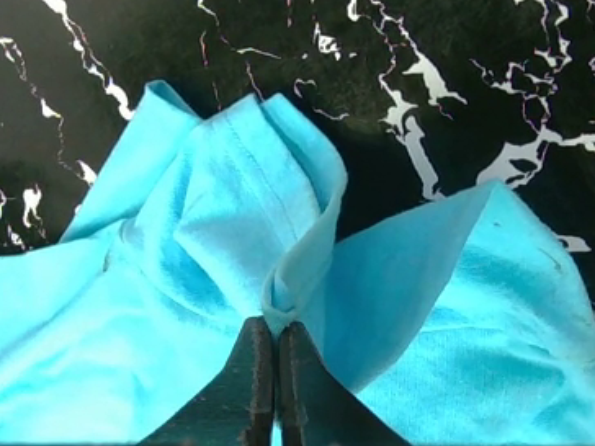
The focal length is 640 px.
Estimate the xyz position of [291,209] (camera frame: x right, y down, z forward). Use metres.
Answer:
(-0.002, -0.005, 0.229)

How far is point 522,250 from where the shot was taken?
7.99 inches

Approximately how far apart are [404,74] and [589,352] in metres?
0.108

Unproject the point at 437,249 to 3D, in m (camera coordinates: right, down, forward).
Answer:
(0.043, 0.008, 0.196)

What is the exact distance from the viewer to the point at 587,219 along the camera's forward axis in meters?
0.205

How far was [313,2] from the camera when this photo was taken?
221 mm

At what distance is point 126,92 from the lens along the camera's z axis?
26.3 cm

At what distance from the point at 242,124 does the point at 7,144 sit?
0.132m

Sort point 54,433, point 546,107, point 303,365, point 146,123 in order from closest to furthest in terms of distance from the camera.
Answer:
1. point 303,365
2. point 546,107
3. point 146,123
4. point 54,433

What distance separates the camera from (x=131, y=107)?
0.264 metres

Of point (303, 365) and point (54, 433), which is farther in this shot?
point (54, 433)

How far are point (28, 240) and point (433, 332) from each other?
0.667 ft

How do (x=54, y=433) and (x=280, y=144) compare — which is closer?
(x=280, y=144)

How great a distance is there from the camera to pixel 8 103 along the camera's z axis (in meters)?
0.291

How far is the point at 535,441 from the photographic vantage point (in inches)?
8.55

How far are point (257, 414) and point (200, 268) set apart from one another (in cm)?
16.4

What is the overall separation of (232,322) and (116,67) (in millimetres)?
114

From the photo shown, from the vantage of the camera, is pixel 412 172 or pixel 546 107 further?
pixel 412 172

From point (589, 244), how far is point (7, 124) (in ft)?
0.823

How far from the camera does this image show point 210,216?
9.44 inches

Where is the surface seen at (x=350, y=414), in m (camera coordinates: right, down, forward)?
(0.007, 0.027, 0.089)

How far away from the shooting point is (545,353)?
0.697ft

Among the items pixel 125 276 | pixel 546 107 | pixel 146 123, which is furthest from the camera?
pixel 125 276
